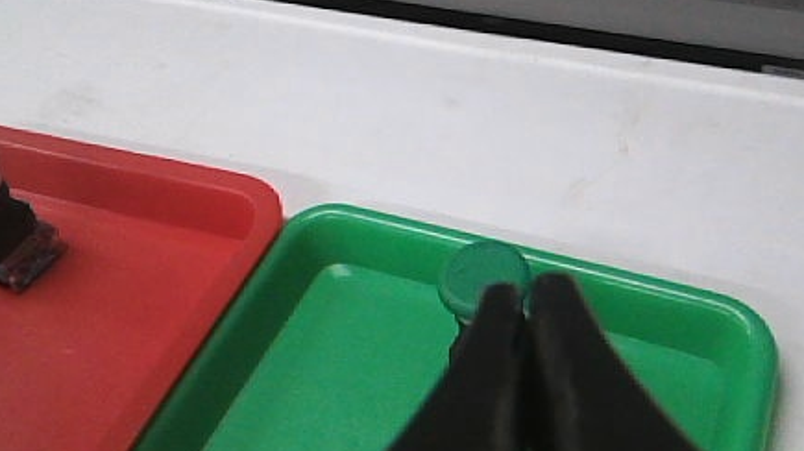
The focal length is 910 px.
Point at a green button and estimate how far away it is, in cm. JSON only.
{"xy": [481, 265], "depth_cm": 37.2}
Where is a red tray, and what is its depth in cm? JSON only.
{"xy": [54, 372], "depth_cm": 44.2}
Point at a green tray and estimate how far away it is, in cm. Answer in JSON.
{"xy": [326, 353], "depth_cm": 43.8}
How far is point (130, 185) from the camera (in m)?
0.505
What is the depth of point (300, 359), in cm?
43.7
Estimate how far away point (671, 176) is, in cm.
50.5
